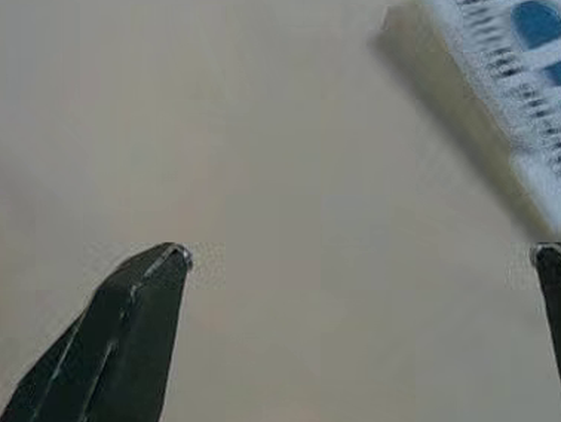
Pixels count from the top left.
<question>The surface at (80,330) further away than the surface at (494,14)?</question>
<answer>no</answer>
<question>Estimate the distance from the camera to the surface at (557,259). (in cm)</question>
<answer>~10.3 centimetres</answer>
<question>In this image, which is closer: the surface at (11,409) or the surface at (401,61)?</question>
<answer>the surface at (11,409)</answer>
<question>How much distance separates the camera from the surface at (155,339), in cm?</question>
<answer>~9.5 centimetres</answer>
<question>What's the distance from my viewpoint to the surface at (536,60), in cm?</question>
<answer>~25.3 centimetres</answer>
